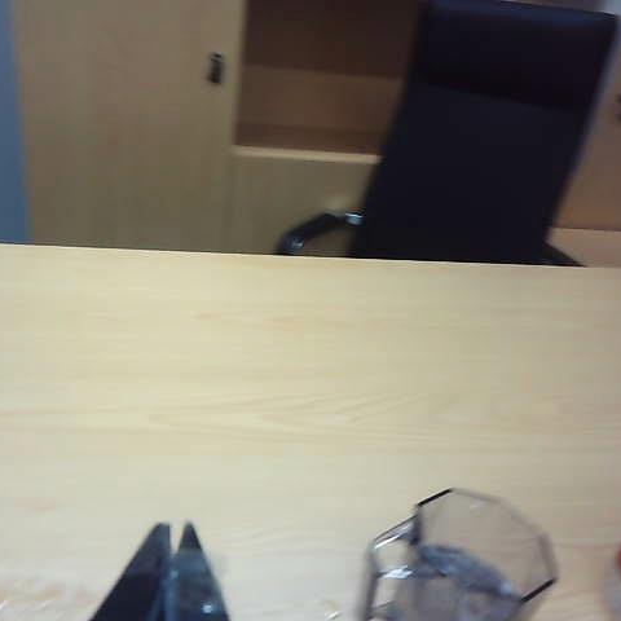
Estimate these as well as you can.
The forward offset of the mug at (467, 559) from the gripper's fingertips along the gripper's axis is 17.5cm.
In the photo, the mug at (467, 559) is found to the right of the gripper.
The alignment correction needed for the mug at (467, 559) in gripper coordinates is 14.9cm to the right and 22.2cm down.
